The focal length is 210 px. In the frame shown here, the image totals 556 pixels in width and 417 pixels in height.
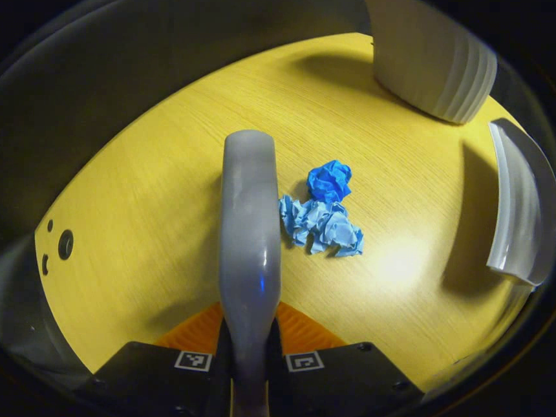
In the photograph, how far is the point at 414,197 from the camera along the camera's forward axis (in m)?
0.170

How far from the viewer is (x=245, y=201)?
0.363 ft

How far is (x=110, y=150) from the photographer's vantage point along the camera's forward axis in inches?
8.68

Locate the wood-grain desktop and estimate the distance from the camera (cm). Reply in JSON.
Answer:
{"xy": [148, 184], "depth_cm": 19.2}

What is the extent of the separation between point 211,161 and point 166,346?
0.186 meters

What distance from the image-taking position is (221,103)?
0.234 metres

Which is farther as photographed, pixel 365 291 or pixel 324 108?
pixel 324 108

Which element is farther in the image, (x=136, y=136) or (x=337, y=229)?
(x=136, y=136)

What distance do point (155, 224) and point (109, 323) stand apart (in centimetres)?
14.4

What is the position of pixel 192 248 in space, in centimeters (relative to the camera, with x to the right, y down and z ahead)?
(-7.3, 4.0, 16.5)

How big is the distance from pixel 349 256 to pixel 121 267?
0.709 ft

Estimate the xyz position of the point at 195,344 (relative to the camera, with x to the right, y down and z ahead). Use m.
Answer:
(-0.036, 0.074, 0.072)

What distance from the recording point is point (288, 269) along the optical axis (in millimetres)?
154

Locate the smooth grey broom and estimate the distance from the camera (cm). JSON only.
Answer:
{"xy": [249, 229], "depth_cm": 10.4}

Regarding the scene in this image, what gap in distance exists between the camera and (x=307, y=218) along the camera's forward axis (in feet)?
0.478

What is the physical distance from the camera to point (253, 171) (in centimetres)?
11.9

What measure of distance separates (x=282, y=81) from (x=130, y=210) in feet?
0.910

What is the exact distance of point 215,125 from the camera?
8.55 inches

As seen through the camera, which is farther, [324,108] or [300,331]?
[324,108]
